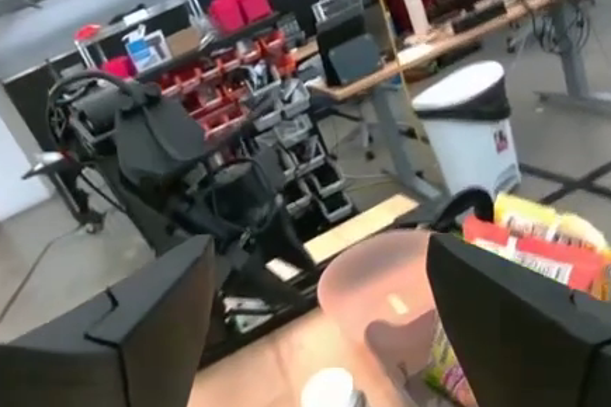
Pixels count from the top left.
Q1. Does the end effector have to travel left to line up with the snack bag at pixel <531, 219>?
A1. Nope

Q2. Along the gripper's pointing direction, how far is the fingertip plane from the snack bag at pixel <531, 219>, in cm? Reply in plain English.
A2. Along where the gripper points, the separation between its tips and the snack bag at pixel <531, 219> is 27.7 centimetres.

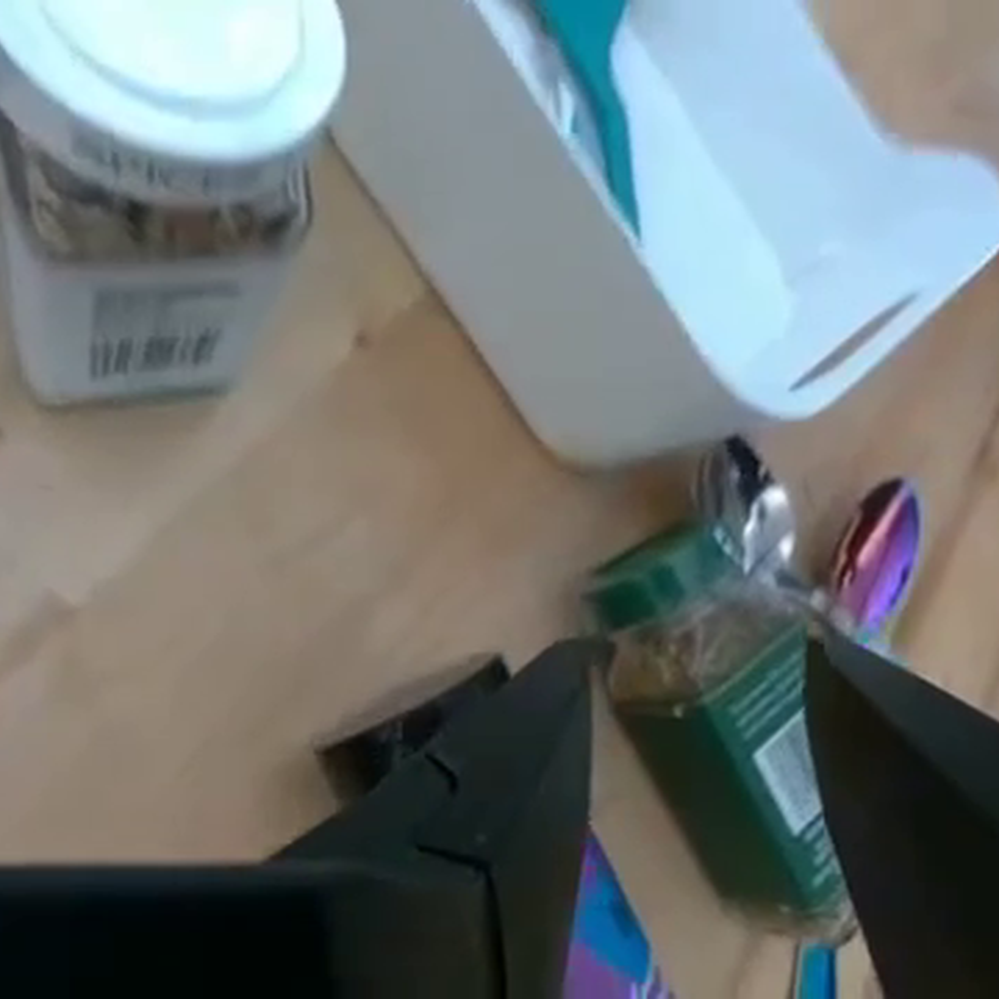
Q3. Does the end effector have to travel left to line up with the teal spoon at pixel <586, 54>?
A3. Yep

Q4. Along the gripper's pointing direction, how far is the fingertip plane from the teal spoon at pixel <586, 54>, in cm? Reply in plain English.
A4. Along where the gripper points, the separation between its tips and the teal spoon at pixel <586, 54> is 21.2 centimetres.

